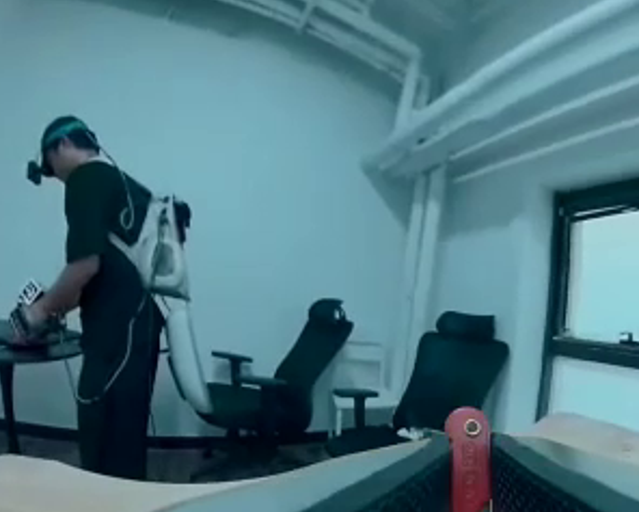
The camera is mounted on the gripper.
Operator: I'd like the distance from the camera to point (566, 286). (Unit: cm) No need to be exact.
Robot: 140 centimeters
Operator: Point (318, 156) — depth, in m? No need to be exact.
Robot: 2.29 meters
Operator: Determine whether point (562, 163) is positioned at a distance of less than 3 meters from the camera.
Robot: yes
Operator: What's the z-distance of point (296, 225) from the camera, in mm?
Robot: 2210 millimeters
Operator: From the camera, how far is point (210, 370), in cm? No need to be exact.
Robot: 199 centimeters
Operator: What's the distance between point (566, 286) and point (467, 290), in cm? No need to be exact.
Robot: 59 centimeters
